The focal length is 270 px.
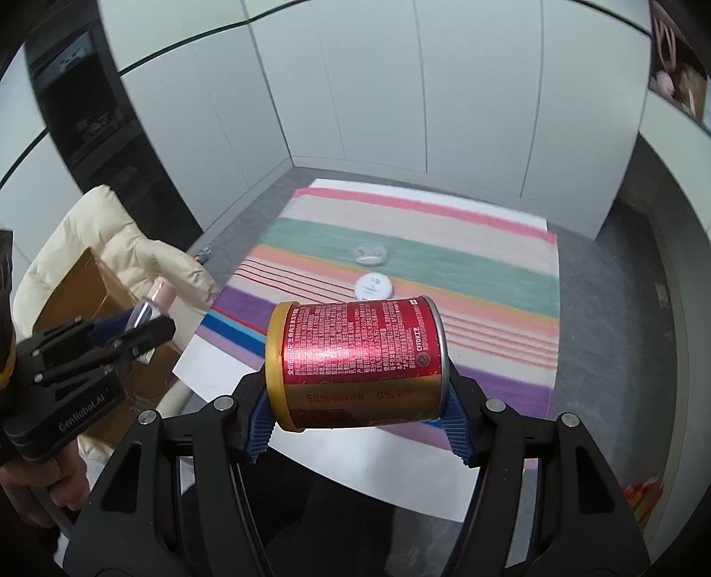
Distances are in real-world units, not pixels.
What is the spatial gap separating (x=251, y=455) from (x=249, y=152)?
1.587 metres

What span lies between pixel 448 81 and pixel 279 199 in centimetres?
106.3

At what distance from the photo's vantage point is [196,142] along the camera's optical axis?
102.6cm

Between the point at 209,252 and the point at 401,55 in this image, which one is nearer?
the point at 401,55

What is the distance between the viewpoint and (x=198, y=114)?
96.4cm

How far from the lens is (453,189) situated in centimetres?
122.6

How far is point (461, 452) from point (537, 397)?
12.09 inches

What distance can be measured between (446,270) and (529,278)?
0.145 meters

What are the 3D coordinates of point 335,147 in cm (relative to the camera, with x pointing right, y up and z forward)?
(-11.5, 73.4, 139.4)

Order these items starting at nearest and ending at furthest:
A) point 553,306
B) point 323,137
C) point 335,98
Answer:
1. point 553,306
2. point 335,98
3. point 323,137

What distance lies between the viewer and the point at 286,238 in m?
0.528

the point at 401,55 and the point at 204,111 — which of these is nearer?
the point at 401,55

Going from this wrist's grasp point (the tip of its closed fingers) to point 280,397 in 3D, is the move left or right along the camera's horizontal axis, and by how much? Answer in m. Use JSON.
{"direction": "left", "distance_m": 0.027}

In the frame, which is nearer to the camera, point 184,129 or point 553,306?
point 553,306

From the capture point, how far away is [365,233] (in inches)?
19.74

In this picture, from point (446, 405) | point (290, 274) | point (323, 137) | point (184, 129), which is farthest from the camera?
point (323, 137)

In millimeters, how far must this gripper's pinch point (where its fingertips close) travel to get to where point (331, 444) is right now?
233

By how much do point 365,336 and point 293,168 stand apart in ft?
5.816

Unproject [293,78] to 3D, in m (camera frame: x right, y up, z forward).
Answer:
(-0.327, 1.053, 1.120)

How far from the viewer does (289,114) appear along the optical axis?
4.370ft

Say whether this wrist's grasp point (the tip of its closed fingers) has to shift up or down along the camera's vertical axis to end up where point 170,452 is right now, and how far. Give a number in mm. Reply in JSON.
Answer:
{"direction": "down", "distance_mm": 17}

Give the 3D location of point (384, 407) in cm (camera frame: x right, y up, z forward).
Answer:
(1.0, -4.4, 8.6)

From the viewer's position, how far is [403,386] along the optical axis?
85 millimetres

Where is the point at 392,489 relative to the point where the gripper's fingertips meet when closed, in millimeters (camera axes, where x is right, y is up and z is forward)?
(40, -205, 117)

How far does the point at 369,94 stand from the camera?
3.402ft

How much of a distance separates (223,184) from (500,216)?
1320 mm

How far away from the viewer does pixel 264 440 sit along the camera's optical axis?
0.249 feet
